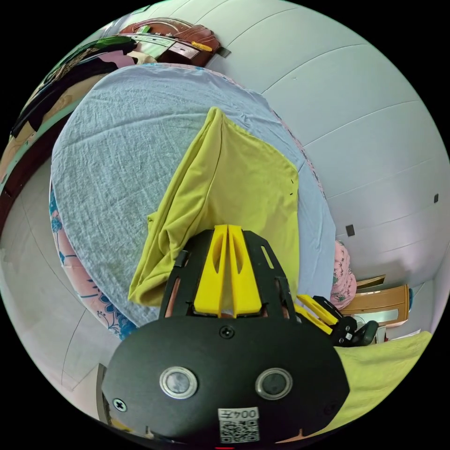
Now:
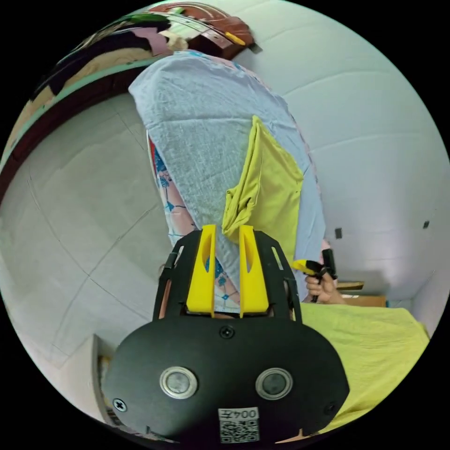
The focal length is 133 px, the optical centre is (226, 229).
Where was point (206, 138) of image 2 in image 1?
[120, 147]
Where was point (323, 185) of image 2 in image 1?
[324, 181]
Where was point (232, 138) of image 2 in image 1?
[169, 137]
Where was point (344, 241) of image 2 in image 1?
[357, 237]
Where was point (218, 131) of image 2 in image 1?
[145, 132]
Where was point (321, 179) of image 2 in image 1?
[321, 176]
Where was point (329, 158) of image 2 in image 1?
[324, 150]
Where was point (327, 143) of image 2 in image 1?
[319, 134]
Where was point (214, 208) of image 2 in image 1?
[125, 251]
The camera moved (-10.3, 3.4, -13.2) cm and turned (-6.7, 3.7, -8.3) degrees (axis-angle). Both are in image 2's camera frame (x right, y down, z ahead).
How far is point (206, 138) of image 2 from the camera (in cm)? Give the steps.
In image 1: (120, 147)
Lens distortion: too large to triangulate
Depth by eye: about 24.0 cm
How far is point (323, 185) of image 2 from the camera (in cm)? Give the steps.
In image 1: (324, 181)
Lens distortion: too large to triangulate
Depth by eye: about 124.8 cm
